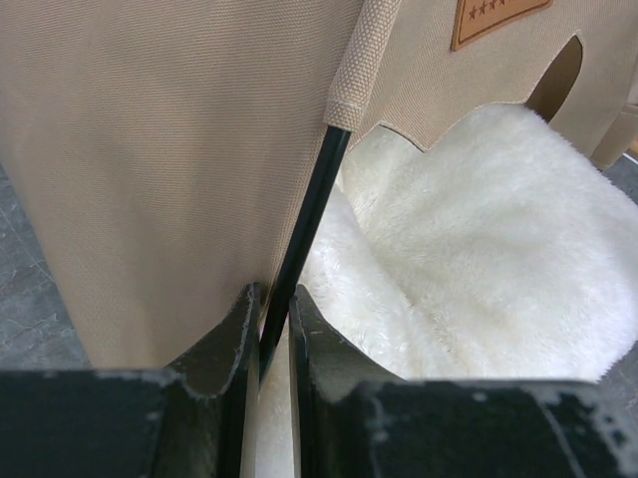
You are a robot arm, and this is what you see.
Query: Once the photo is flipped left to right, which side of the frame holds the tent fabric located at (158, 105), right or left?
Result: right
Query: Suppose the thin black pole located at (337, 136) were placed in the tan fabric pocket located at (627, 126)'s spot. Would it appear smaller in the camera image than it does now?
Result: yes
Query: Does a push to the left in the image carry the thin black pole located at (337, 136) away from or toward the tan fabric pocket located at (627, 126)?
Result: away from
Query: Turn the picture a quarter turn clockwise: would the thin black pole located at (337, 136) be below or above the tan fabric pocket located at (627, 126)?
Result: above
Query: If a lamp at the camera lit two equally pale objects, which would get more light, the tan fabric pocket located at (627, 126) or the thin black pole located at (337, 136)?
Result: the thin black pole
